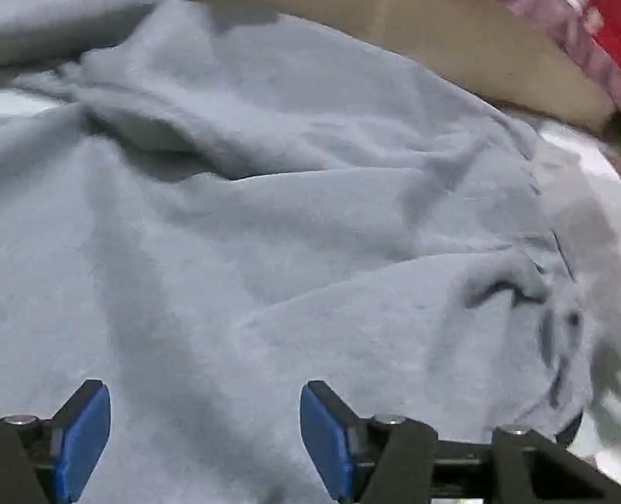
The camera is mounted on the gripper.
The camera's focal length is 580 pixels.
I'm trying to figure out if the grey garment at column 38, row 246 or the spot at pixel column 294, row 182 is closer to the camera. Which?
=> the grey garment at column 38, row 246
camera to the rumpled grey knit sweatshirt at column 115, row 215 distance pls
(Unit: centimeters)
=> about 31.9 cm
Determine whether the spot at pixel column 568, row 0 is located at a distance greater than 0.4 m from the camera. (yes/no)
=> yes
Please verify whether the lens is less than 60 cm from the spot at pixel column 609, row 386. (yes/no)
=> yes
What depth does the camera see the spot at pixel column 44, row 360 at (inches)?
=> about 10.0 in
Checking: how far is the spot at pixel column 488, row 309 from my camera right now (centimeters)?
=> about 36.2 cm
